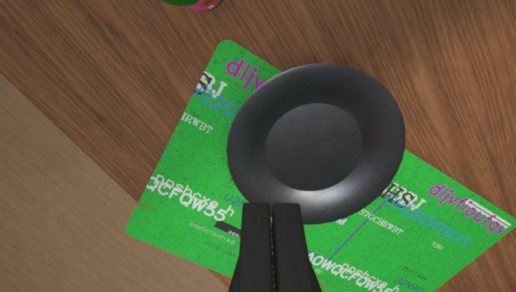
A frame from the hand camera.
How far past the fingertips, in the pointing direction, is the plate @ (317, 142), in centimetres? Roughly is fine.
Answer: Around 18 cm to go.
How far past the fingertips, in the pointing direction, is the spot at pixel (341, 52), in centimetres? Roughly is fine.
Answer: Around 20 cm to go.
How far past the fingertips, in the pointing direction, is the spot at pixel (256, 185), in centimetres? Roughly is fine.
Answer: Around 16 cm to go.
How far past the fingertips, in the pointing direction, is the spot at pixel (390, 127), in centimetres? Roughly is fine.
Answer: Around 17 cm to go.
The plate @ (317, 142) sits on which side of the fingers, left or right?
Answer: I'm going with right.
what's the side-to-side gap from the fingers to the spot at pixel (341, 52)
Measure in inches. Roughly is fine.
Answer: That's 3 in to the right.
